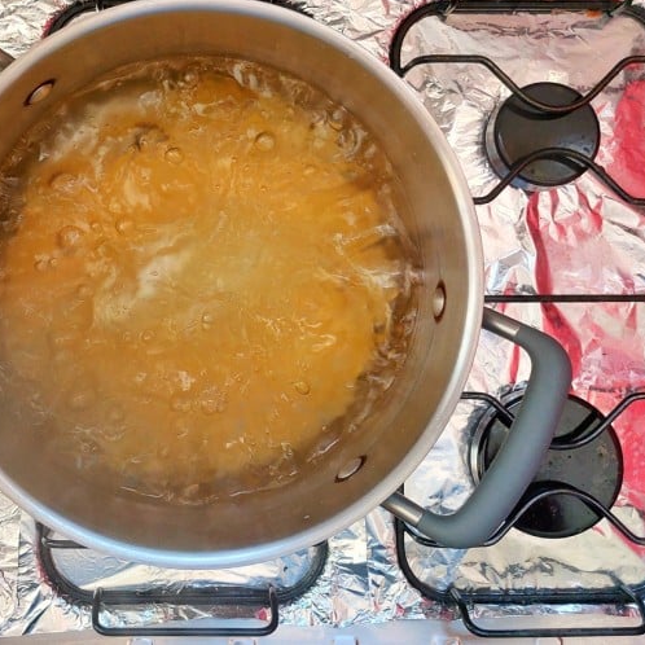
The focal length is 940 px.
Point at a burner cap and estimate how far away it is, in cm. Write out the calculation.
Pixel: (560, 470)
Opposite edges: (477, 430), (615, 497)
Apparent size = sqrt((615 - 477)^2 + (497 - 430)^2) = 153 px
Real size: about 8.6 cm
Distance = focal length * real size / apparent size = 940 * 8.6 / 153 = 52.8 cm
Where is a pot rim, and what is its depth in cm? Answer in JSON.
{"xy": [452, 380], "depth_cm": 42.3}
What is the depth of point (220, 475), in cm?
48.8
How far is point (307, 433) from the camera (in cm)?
48.9
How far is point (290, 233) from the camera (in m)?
0.482
